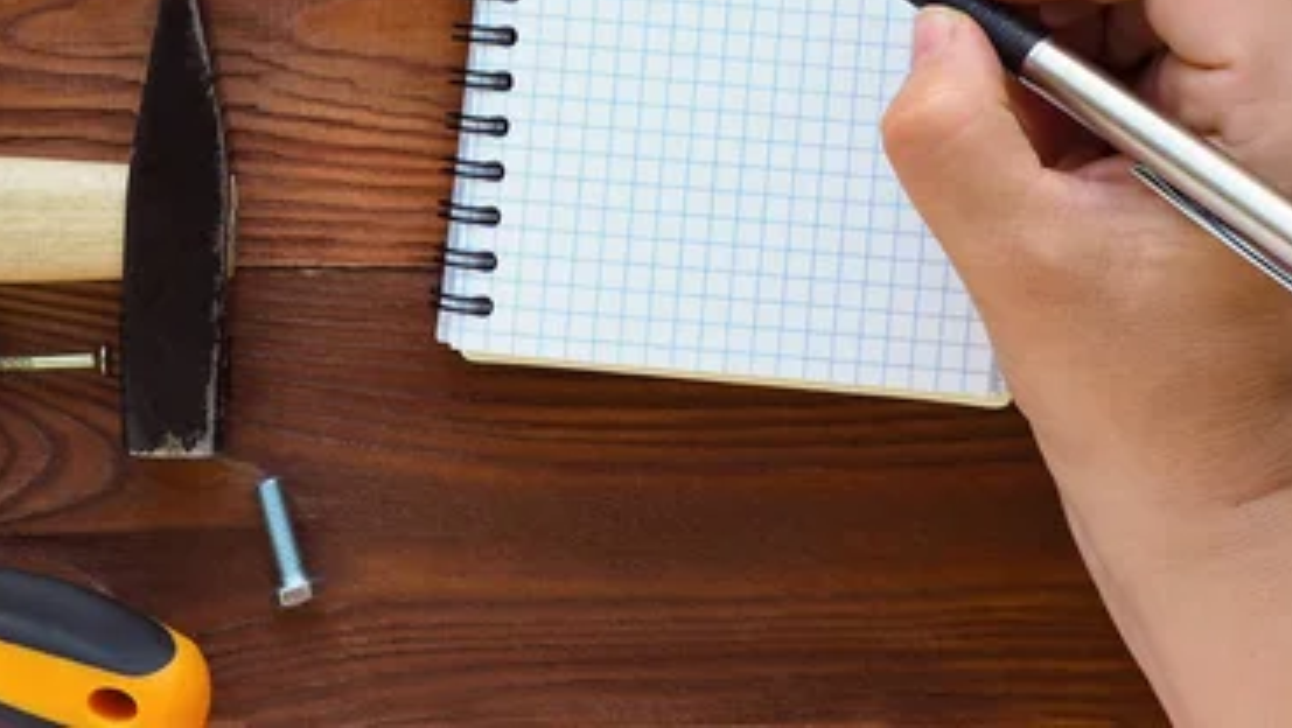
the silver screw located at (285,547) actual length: 1 inch.
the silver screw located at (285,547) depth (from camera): 24 inches.
